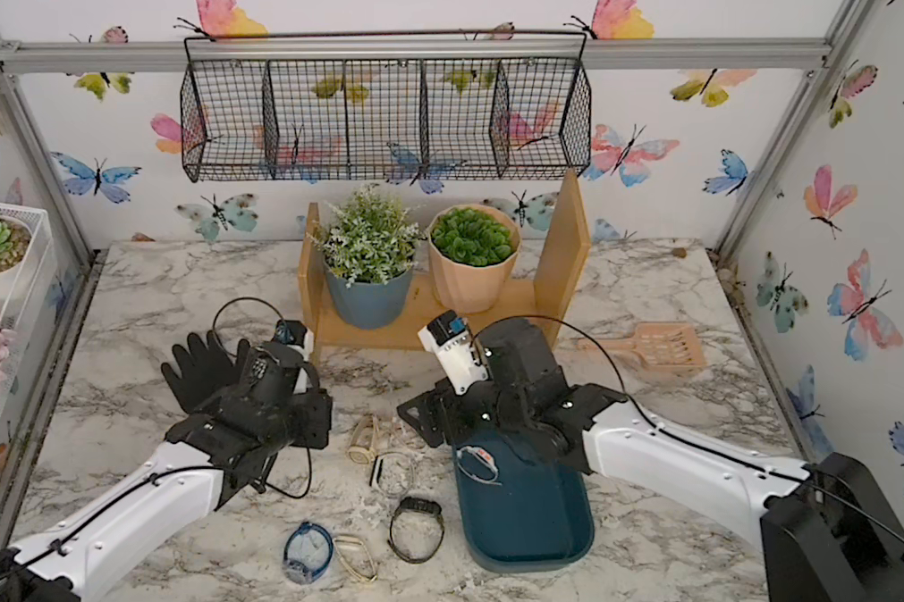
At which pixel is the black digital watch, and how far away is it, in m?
(420, 503), 0.874 m
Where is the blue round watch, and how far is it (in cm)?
(308, 547), 89.0 cm
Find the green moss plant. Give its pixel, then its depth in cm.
(469, 236), 98.1 cm
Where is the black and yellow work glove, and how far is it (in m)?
(200, 372), 1.054 m
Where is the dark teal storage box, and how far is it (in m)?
(547, 524), 0.904 m
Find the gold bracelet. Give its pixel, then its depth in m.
(346, 541), 0.879 m
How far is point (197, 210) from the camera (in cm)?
121.4
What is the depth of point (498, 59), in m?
0.937
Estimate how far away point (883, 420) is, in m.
0.876
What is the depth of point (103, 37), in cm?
95.1
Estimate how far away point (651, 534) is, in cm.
90.3
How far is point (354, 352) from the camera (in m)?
1.096
